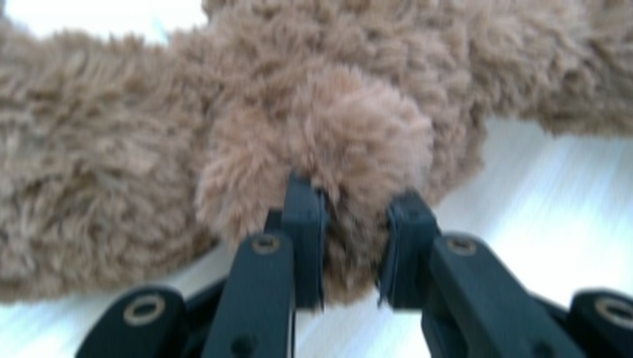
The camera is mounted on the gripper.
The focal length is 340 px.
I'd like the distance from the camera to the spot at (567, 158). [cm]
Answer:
23.6 centimeters
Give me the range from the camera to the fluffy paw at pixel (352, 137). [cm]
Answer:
9.1 centimeters
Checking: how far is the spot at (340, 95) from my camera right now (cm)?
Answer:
9.8 centimeters
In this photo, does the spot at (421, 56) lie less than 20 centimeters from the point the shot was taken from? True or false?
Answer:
True
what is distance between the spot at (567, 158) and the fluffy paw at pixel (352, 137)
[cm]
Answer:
22.1 centimeters
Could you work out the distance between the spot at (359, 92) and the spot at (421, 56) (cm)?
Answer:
3.0 centimeters
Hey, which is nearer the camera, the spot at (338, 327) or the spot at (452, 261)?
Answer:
The spot at (452, 261)
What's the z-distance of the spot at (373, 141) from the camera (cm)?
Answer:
9.0 centimeters
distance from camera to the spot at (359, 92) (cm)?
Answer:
9.7 centimeters
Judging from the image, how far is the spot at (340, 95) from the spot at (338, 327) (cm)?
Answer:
11.7 centimeters
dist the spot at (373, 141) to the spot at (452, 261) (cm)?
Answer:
3.7 centimeters
